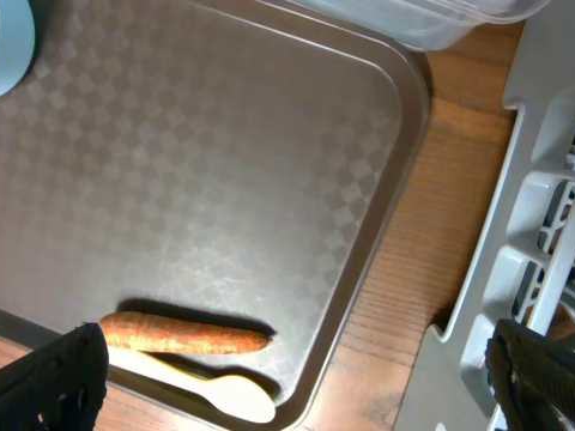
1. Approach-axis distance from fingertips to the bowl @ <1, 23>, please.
Around 184 mm.
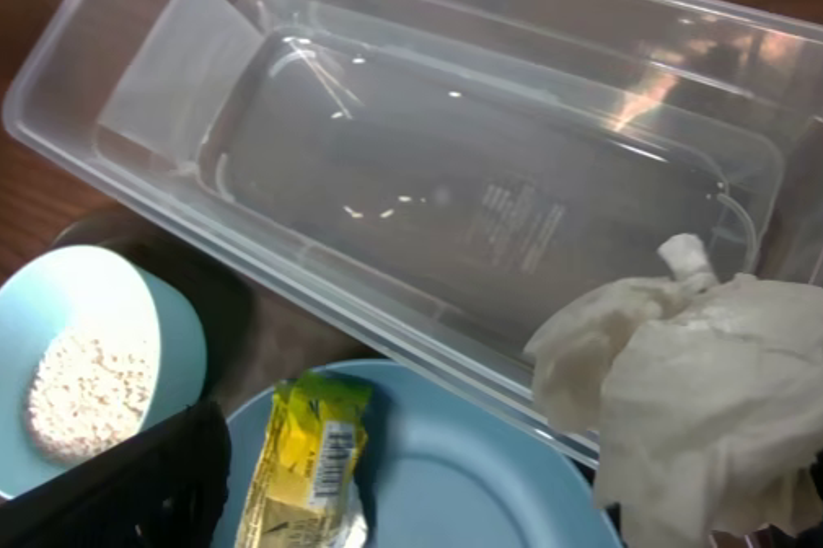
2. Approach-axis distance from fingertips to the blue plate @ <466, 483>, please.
Around 99 mm.
